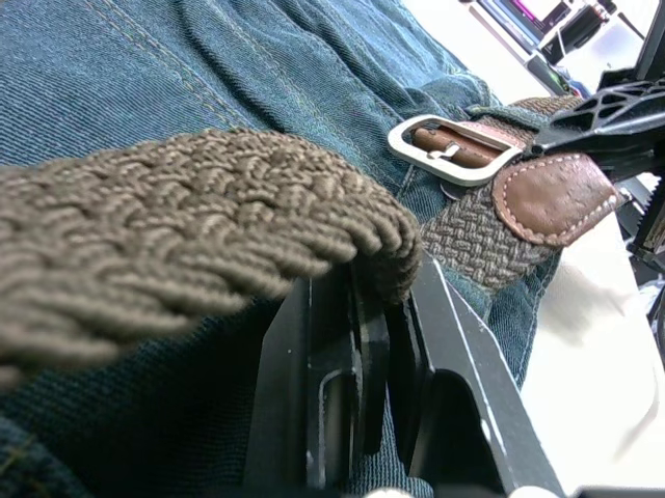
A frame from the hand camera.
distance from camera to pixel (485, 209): 122mm
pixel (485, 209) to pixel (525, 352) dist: 55mm
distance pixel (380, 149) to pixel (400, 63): 127mm
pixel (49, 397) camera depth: 65mm
